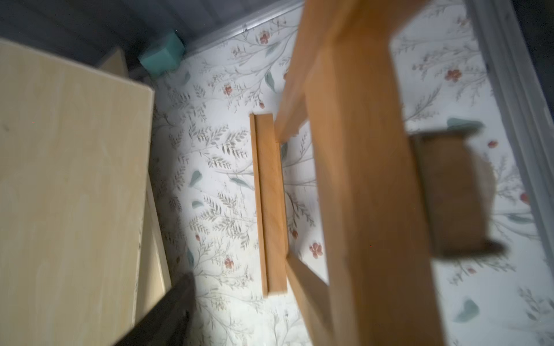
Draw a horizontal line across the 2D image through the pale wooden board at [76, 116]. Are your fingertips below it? Yes.
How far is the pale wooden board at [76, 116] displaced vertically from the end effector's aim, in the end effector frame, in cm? Target offset 5.0 cm up.
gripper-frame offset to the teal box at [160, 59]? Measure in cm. The gripper should go 18.6 cm left, 9.7 cm up and 30.9 cm forward.
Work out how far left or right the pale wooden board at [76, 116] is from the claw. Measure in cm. 17.5 cm left, approximately.
